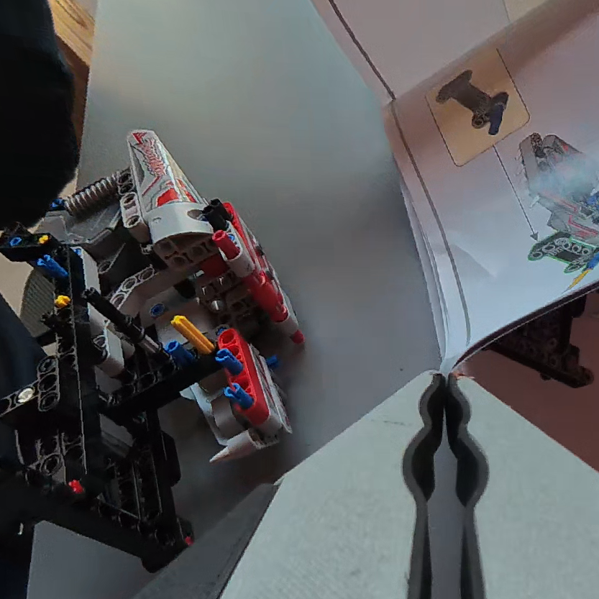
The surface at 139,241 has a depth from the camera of twenty-six centimetres.
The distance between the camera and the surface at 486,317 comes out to eighteen centimetres.
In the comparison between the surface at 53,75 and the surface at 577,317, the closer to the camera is the surface at 577,317.
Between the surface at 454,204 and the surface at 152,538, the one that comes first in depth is the surface at 152,538.
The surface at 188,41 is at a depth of forty-five centimetres.
